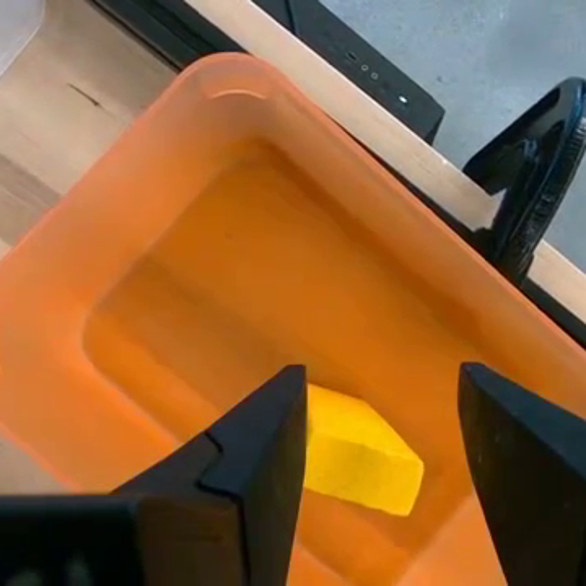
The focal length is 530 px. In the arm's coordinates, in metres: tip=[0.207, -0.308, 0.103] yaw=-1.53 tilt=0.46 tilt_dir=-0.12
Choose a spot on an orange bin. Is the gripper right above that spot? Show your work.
Orange bin: at (236, 258)
Going straight down, the gripper lands at: (342, 363)
Gap right in the image ≈ -0.044 m
Gap up in the image ≈ 0.044 m
Image right, in the arm's axes = (cos(yaw), sin(yaw)) = (cos(-1.53), sin(-1.53)) = (0.041, -0.999)
Image up, in the arm's axes = (-sin(yaw), cos(yaw)) = (0.999, 0.041)
Move = gap right * image right + gap up * image up = -0.044 * (0.041, -0.999) + 0.044 * (0.999, 0.041) = (0.042, 0.046) m
New position = tip + move = (0.207, -0.308) + (0.042, 0.046) = (0.249, -0.262) m
Distance to move = sqrt(0.042^2 + 0.046^2) = 0.062 m
Lined up (within 0.02 m)? 0.062 >= 0.02, so no
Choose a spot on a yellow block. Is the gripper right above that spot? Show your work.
Yellow block: at (363, 463)
Going straight down, the gripper lands at: (342, 363)
Gap right in the image ≈ -0.003 m
Gap up in the image ≈ -0.020 m
Image right, in the arm's axes = (cos(yaw), sin(yaw)) = (cos(-1.53), sin(-1.53)) = (0.041, -0.999)
Image up, in the arm's axes = (-sin(yaw), cos(yaw)) = (0.999, 0.041)
Move = gap right * image right + gap up * image up = -0.003 * (0.041, -0.999) + (-0.020) * (0.999, 0.041) = (-0.020, 0.002) m
New position = tip + move = (0.207, -0.308) + (-0.020, 0.002) = (0.187, -0.306) m
Distance to move = sqrt((-0.020)^2 + 0.002^2) = 0.02010 m
Lined up (within 0.02 m)? 0.02010 >= 0.02, so no
